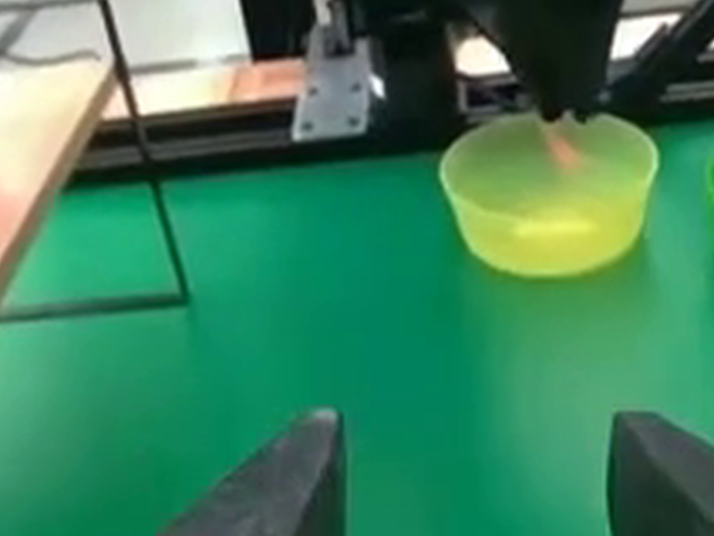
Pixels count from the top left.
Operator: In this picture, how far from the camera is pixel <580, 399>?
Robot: Approx. 51 centimeters
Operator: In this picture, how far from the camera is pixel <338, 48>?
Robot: Approx. 83 centimeters
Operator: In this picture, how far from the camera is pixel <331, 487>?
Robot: Approx. 9 centimeters
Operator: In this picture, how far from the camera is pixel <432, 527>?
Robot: Approx. 46 centimeters
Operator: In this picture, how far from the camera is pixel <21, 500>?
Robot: Approx. 51 centimeters
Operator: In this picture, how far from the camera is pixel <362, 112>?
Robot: Approx. 74 centimeters
